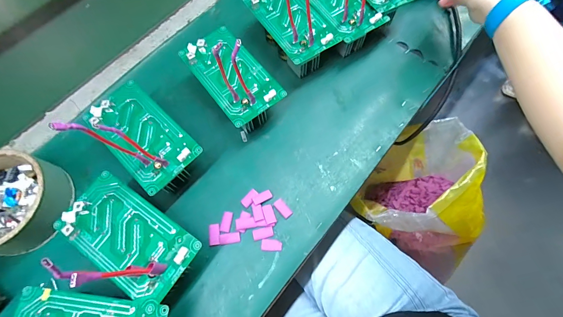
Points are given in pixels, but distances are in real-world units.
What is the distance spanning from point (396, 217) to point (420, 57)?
11.46 inches

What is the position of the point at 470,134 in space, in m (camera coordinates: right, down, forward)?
(0.359, -0.045, 0.525)

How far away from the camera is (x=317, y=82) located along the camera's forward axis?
420 millimetres

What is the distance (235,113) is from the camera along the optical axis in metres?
0.352

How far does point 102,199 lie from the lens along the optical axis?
31.6 cm

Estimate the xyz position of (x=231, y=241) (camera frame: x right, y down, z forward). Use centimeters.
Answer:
(-6.1, 10.2, 34.0)

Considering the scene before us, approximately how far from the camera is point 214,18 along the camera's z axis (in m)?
0.486

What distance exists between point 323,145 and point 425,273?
0.982 ft

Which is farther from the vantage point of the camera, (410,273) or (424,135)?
(424,135)

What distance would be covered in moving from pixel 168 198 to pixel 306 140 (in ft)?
0.665

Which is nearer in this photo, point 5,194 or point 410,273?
point 5,194

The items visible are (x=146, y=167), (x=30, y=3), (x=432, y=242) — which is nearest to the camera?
(x=146, y=167)

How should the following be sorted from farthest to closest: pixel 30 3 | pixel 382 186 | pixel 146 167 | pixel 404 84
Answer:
pixel 382 186, pixel 30 3, pixel 404 84, pixel 146 167

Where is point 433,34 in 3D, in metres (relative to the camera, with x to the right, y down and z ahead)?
(0.245, -0.201, 0.446)

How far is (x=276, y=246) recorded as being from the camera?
33.6 centimetres

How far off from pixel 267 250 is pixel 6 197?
0.332 m

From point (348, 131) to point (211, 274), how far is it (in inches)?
10.22

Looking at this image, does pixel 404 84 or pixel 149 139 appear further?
pixel 404 84

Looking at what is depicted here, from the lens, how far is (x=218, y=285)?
0.325 m

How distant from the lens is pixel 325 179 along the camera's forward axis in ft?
1.201

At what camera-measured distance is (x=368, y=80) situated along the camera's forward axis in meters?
0.426

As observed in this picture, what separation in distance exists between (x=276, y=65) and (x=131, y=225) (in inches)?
12.10

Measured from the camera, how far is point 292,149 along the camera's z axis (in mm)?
388
